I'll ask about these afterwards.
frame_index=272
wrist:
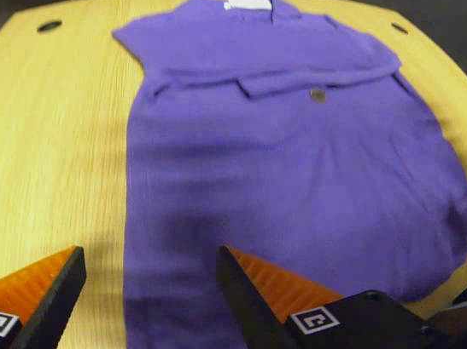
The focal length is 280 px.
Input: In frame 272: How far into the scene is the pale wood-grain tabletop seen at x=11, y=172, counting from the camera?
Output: ~0.189m
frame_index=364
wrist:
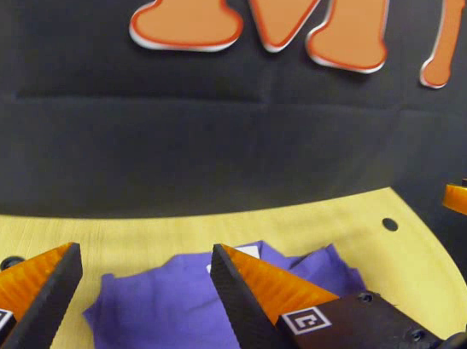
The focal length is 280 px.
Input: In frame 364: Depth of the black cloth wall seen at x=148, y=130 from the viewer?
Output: ~0.344m
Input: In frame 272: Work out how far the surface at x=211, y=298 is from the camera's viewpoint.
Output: ~0.165m
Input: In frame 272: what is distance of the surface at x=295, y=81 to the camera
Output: ~0.275m
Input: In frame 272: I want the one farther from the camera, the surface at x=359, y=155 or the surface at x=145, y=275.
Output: the surface at x=359, y=155
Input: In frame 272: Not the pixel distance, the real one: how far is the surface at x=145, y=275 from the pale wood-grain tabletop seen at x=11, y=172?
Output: ~0.166m
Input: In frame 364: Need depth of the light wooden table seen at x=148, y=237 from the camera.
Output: ~0.494m
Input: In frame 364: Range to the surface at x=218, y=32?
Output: ~0.267m
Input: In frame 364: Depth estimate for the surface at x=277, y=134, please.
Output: ~0.433m
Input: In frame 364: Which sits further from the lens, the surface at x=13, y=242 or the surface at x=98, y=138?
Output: the surface at x=13, y=242
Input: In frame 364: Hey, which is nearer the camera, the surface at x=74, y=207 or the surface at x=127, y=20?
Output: the surface at x=127, y=20
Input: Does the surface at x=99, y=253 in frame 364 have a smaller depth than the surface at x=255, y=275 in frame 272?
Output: no
